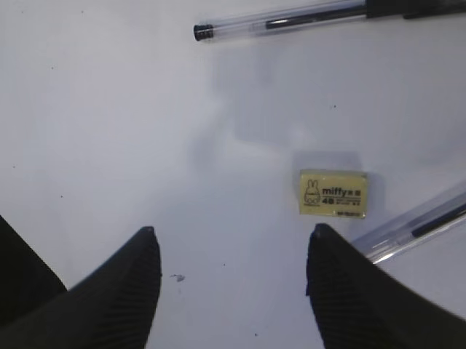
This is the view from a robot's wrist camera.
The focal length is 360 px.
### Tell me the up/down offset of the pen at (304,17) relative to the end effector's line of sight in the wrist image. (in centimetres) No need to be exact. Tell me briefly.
Around 6cm up, I think.

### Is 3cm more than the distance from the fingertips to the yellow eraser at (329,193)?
no

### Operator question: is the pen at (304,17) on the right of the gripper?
yes

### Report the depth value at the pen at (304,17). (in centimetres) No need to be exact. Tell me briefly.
Estimated at 17cm.

